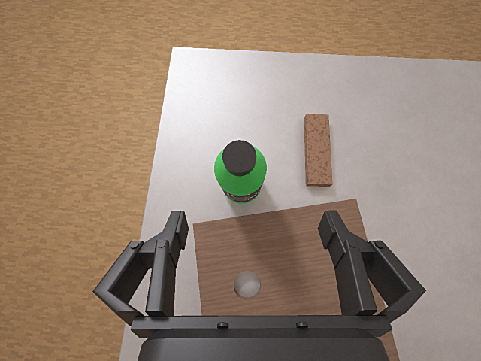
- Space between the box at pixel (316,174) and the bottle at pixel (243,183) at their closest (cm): 6.1
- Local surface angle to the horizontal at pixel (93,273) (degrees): 0
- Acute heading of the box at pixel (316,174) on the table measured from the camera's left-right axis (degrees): 88
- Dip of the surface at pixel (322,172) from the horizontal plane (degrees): 0
